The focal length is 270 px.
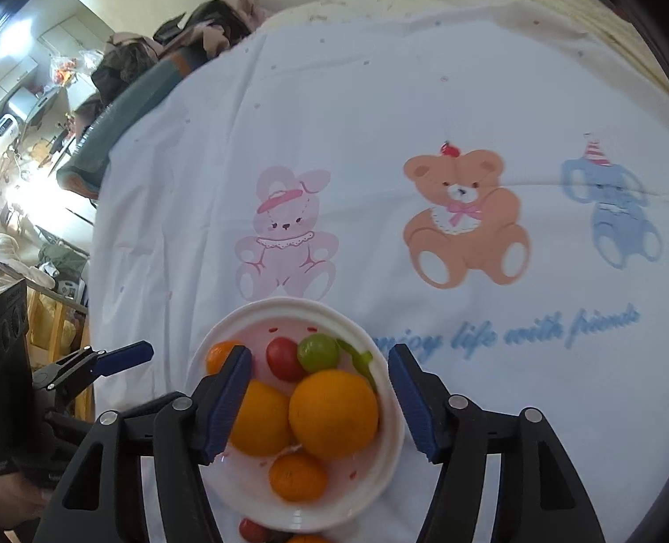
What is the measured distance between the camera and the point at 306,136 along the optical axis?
29.7cm

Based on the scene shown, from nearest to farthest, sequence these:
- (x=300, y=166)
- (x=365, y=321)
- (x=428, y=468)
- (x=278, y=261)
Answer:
(x=428, y=468) < (x=365, y=321) < (x=278, y=261) < (x=300, y=166)

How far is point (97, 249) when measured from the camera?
32.7 centimetres

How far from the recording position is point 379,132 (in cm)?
26.0

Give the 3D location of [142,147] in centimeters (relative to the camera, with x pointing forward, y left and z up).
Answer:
(35.5, 33.4, 22.4)

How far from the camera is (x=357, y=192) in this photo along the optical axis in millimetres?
243

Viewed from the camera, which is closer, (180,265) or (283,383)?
(283,383)

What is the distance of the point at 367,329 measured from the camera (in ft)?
0.65

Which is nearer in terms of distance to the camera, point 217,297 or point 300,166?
point 217,297

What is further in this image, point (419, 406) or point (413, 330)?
point (413, 330)

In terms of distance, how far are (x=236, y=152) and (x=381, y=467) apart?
38.0cm

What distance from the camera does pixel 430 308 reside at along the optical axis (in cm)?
18.5

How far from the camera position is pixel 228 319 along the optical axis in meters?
0.23

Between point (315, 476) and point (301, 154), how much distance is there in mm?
313

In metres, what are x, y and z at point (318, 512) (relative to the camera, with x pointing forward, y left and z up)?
(0.144, 0.009, -0.181)

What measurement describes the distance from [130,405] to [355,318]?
0.965ft

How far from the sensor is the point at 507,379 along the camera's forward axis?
0.476ft

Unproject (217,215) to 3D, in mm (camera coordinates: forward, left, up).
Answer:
(299, 138, 68)

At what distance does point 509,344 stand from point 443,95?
270 millimetres

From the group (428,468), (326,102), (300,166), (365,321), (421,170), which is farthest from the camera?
(326,102)

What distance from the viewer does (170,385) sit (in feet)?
0.78

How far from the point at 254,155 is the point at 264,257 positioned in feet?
0.49

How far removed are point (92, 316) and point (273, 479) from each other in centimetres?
41.3
